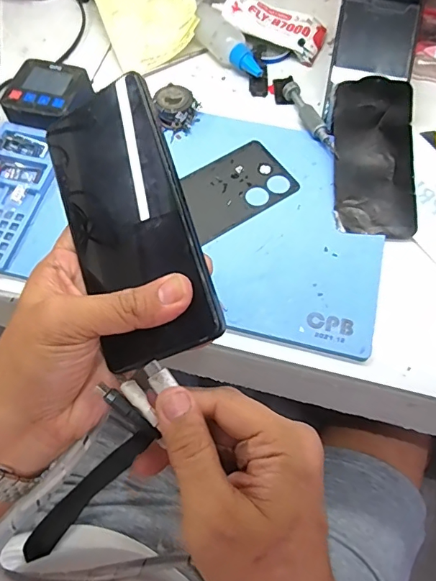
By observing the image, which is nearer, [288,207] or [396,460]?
[288,207]

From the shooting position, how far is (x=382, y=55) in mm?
443

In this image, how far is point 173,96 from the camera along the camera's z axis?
1.448ft

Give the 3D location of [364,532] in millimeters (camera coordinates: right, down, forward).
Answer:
(149, 247, 456)

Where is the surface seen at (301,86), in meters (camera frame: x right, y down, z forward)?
(0.090, -0.220, 0.482)

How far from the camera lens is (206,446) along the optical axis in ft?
0.72

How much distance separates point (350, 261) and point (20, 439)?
28.4 centimetres

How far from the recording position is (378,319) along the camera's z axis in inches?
14.58

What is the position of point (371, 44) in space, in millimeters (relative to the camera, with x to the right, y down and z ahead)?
(152, -244, 443)

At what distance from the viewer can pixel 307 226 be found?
40.0 centimetres

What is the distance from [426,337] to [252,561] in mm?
240

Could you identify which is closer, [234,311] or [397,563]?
[234,311]

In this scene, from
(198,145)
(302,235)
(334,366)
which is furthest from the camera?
(198,145)

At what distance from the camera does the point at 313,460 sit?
218 mm

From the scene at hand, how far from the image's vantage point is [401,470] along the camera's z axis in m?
0.52

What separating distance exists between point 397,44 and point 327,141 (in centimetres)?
12.3

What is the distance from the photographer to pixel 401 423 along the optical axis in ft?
1.42

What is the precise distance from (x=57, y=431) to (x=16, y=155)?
299mm

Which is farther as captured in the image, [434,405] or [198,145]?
[198,145]

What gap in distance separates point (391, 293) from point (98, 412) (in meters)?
0.26

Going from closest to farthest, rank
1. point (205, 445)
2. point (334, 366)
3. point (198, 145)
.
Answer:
point (205, 445) → point (334, 366) → point (198, 145)

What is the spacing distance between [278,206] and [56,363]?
0.26m

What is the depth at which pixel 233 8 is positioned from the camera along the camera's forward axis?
1.637 feet
